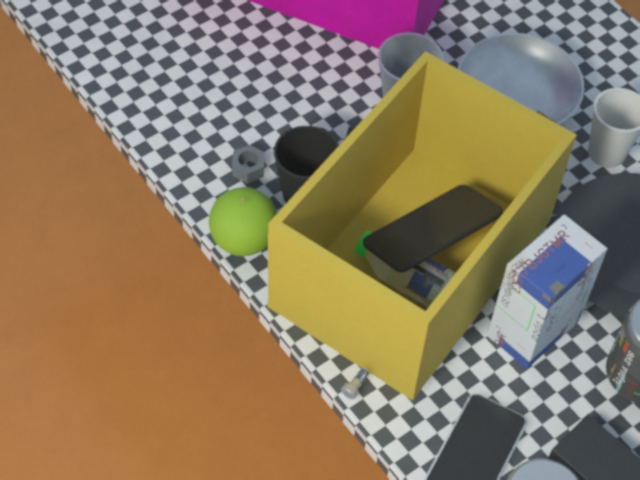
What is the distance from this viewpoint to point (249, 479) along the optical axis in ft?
6.987

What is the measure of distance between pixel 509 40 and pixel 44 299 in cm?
96.8

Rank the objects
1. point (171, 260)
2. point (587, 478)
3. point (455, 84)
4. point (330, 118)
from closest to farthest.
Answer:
1. point (587, 478)
2. point (455, 84)
3. point (330, 118)
4. point (171, 260)

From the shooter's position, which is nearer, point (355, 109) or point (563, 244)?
point (563, 244)

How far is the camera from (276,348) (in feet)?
7.419

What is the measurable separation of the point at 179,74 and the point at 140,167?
5.91 inches

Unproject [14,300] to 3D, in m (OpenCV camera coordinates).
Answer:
(-0.518, 0.103, 2.294)

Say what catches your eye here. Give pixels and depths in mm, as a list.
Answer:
- box (545, 291): 1396 mm
- nut (248, 171): 1634 mm

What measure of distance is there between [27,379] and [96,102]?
2.208 feet

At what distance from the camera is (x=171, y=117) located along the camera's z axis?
170.1 cm

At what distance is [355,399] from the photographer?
1492 mm

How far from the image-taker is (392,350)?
1.440m

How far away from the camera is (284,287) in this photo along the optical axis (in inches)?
58.74

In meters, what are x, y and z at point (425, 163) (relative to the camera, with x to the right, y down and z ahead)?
(0.130, -0.095, 1.672)

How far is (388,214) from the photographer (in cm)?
162.7

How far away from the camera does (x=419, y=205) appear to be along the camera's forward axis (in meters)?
1.636

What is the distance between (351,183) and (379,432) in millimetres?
285

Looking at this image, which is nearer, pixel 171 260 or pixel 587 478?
pixel 587 478
